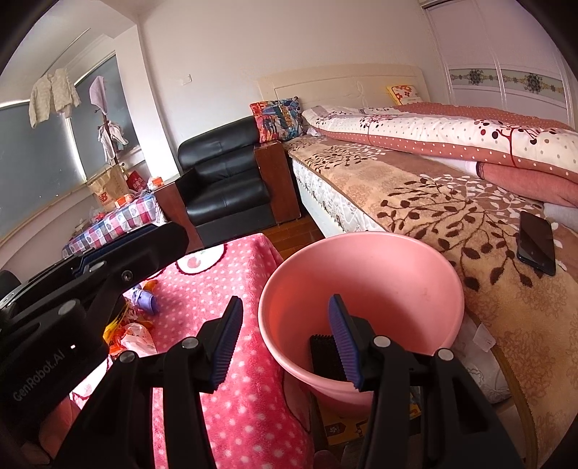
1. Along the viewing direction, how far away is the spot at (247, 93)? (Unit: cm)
159.4 cm
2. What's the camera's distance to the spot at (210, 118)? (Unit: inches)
65.7 in
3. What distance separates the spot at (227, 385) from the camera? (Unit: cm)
18.9 cm
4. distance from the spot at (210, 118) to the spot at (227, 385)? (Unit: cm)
204.7 cm
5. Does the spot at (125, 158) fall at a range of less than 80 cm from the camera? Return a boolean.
false
